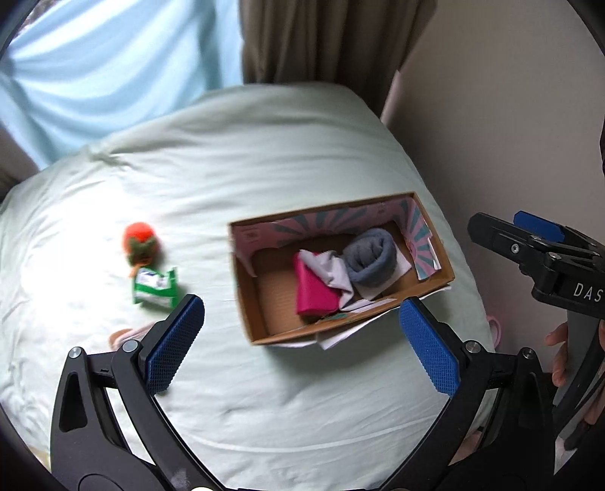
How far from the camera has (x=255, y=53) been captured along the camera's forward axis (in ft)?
1.694

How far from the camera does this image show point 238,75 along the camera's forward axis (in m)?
0.742

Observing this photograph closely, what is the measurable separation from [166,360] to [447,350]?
106mm

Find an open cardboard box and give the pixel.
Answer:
(250,303)

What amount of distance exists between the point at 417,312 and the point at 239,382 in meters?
0.337

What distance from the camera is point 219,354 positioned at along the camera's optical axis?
33.0 centimetres

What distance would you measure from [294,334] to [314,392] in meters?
0.145

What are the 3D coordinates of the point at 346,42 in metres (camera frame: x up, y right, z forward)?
(0.641, 0.148, 0.578)

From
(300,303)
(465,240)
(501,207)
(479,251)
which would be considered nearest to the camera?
(300,303)

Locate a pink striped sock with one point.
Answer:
(124, 334)

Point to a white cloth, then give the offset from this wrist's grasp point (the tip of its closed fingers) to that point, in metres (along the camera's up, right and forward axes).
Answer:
(332, 272), offset (-0.027, 0.047, 0.226)

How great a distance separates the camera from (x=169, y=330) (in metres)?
0.078

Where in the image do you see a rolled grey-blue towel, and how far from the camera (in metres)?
(371, 257), 0.348 metres

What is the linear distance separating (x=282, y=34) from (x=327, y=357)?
30.25 inches

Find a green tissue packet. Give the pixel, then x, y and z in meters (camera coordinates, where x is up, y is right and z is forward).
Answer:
(156, 289), at (-0.095, -0.245, 0.329)

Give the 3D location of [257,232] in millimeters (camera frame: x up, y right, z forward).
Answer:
(1, -69, 352)

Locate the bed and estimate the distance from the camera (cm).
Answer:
[265, 158], 50.2 cm

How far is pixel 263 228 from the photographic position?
1.131 ft

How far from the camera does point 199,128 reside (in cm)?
51.1

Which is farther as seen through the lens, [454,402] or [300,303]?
[300,303]

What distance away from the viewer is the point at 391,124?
0.791m

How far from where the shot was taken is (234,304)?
14.57 inches

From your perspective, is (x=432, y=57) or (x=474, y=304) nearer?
(x=474, y=304)
